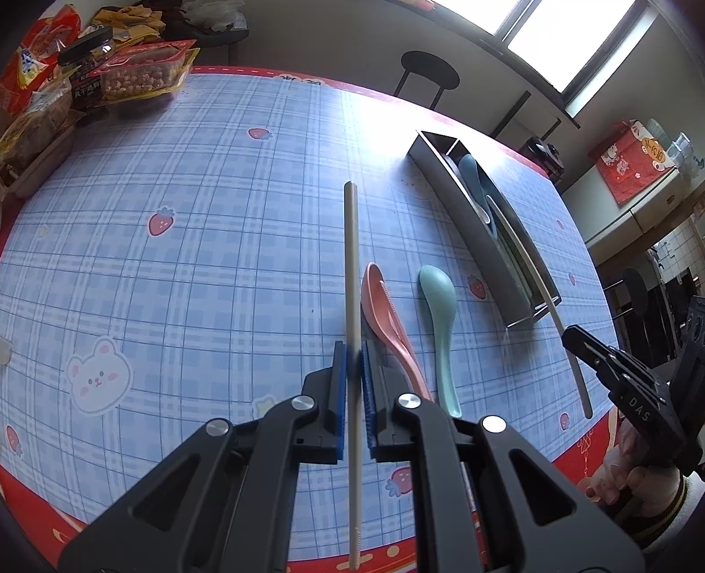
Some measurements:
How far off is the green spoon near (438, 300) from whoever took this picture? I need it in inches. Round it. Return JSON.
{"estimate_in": 9}
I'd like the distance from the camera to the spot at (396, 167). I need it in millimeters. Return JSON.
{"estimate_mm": 329}
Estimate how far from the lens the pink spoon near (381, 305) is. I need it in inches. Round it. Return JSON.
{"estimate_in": 8}
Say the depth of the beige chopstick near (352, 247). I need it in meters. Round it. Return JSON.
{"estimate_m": 0.14}
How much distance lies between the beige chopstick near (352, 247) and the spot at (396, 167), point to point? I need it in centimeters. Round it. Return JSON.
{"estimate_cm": 24}
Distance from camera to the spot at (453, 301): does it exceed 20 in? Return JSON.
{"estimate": false}
